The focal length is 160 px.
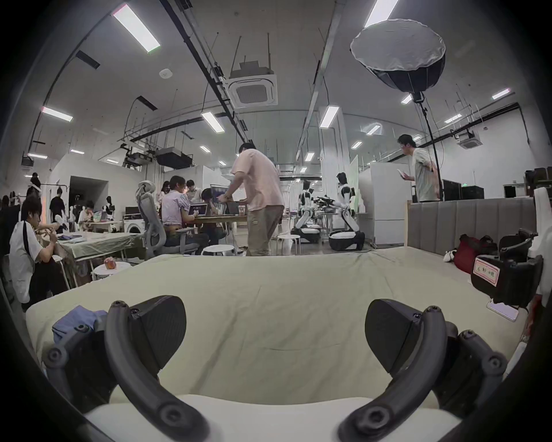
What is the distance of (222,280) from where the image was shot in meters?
0.66

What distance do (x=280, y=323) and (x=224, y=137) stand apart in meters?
7.45

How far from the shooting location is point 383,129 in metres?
5.63

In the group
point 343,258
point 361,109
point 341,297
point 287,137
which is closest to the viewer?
point 341,297

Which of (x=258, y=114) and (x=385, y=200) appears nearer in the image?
(x=385, y=200)

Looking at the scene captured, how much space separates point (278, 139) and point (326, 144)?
7.330ft

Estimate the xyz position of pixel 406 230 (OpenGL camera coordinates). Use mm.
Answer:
(1057, -71, -1054)

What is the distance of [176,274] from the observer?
0.69 metres

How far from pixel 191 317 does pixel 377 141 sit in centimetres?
851.9

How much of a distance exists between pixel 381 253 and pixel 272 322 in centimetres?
92.4

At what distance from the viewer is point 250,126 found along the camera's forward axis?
6171 millimetres

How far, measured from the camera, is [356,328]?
32.1 cm

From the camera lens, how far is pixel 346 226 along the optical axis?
11.671 ft

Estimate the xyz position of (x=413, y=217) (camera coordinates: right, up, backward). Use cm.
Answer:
(105.0, 3.5, -96.9)

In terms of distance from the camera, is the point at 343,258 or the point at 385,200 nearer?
the point at 343,258

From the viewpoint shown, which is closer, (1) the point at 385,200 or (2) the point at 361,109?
(1) the point at 385,200

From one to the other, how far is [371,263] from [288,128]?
684.0 centimetres

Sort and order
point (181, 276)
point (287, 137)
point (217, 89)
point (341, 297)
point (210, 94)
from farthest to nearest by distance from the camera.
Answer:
1. point (287, 137)
2. point (210, 94)
3. point (217, 89)
4. point (181, 276)
5. point (341, 297)

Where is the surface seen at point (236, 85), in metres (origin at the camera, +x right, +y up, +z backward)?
(-0.759, 2.580, -2.356)

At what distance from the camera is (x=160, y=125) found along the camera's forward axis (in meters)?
4.67

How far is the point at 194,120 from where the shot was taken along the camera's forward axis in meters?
4.02

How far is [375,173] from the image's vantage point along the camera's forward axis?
2825 millimetres

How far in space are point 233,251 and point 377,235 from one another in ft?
9.21
